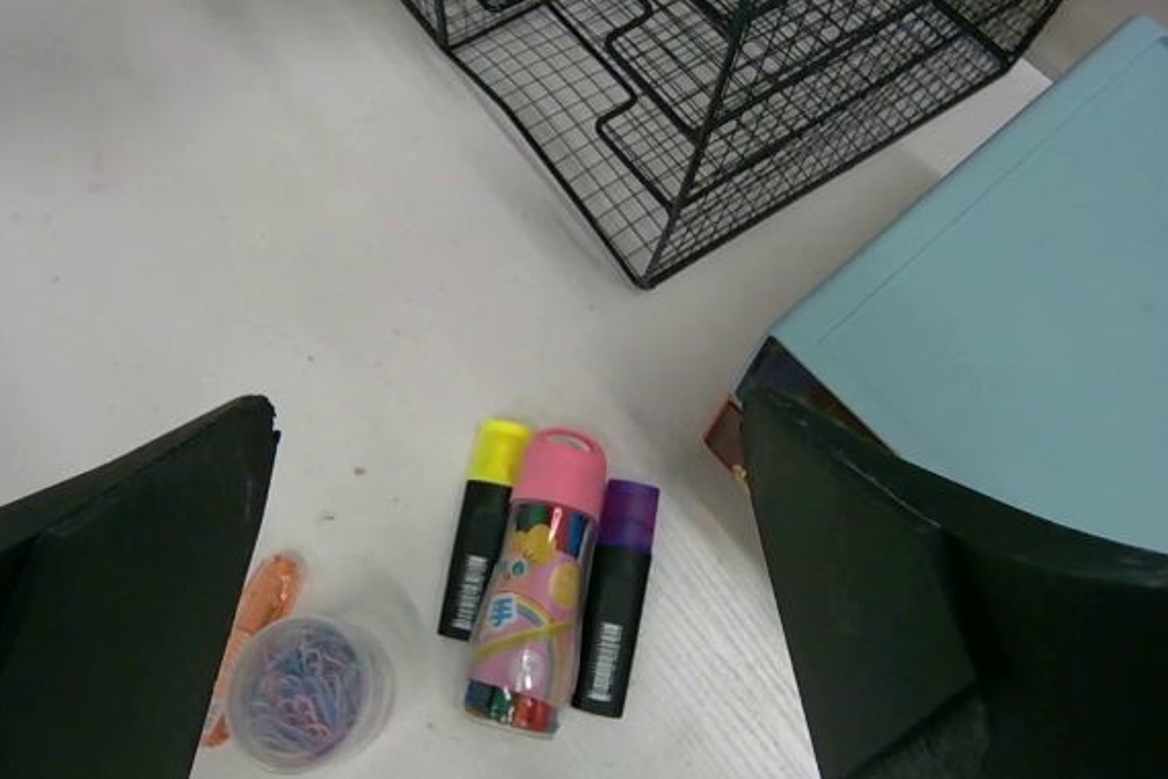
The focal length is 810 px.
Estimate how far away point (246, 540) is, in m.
0.135
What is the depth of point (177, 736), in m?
0.109
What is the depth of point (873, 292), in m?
0.289
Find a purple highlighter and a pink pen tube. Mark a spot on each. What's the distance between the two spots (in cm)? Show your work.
Purple highlighter: pixel (617, 599), depth: about 36.9 cm
Pink pen tube: pixel (535, 579), depth: about 35.0 cm
Gap in the image plane: about 4.1 cm
Depth gap = 36.9 - 35.0 = 1.9 cm
Total distance = sqrt(gap in the image plane^2 + depth gap^2) = sqrt(4.1^2 + 1.9^2) = 4.5 cm
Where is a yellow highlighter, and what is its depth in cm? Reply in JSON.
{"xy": [478, 523], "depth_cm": 38.8}
